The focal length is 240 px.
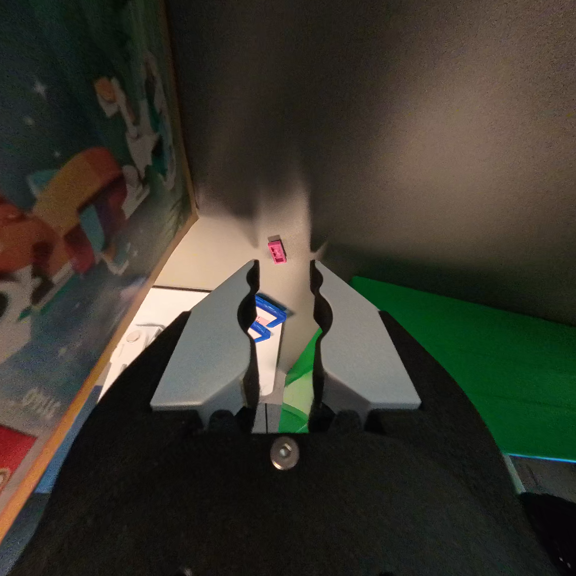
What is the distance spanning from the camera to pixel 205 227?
0.149 meters

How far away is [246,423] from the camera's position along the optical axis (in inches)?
5.40

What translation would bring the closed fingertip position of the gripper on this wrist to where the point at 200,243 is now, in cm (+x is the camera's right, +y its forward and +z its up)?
(-5.7, 0.6, 1.4)

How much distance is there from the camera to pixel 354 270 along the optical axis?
0.562 feet

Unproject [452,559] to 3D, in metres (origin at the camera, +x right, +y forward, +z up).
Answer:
(0.026, 0.038, -0.043)

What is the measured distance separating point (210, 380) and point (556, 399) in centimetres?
18.4

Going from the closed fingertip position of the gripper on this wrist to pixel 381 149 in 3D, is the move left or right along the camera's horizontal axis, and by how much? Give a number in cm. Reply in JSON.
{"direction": "right", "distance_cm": 4.4}

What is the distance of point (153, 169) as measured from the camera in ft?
0.281

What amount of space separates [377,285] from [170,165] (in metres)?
0.136

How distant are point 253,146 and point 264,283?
0.095m

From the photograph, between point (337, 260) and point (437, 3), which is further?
point (337, 260)

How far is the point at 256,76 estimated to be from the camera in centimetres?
9.5

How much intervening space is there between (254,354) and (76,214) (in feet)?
0.187

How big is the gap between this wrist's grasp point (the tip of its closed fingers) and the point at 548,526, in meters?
0.238

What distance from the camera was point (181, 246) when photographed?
0.525 feet

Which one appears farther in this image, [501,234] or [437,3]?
[501,234]

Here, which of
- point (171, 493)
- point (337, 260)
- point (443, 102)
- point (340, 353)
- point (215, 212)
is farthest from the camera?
point (337, 260)

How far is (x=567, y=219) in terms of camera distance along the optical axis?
0.444ft

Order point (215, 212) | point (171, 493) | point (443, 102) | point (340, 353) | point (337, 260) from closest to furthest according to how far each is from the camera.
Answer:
point (171, 493)
point (340, 353)
point (443, 102)
point (215, 212)
point (337, 260)

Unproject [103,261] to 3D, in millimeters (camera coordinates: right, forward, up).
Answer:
(-50, 65, 7)

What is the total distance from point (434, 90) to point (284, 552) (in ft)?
0.481

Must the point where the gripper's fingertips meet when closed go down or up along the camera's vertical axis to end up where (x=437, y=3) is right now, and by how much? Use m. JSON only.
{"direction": "up", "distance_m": 0.079}

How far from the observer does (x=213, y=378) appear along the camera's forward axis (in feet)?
0.226

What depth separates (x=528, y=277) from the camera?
0.553 ft

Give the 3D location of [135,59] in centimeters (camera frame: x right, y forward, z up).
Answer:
(-4.2, 6.7, 6.4)

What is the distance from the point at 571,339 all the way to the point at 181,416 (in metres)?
0.281
